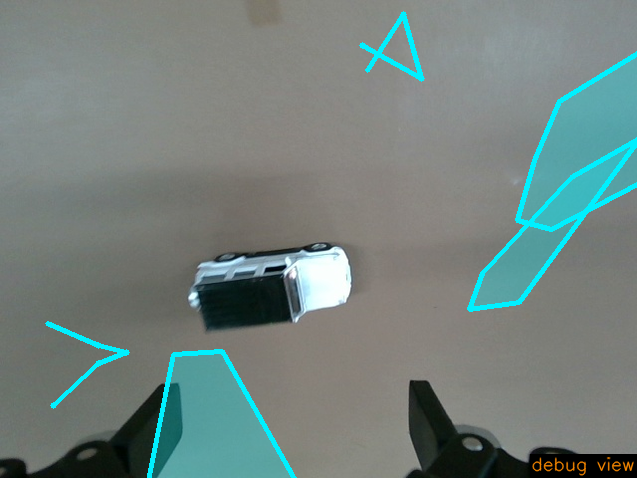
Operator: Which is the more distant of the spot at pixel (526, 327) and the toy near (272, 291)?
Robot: spot at pixel (526, 327)
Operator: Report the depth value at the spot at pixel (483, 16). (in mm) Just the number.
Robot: 275
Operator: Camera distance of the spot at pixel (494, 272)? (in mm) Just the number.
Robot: 344
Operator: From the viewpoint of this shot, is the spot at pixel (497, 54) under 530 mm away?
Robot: yep
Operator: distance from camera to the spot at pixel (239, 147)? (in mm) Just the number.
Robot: 303
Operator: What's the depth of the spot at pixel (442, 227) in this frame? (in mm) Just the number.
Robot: 329
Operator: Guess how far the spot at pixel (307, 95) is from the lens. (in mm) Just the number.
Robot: 290
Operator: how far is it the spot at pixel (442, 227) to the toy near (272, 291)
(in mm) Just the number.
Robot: 155
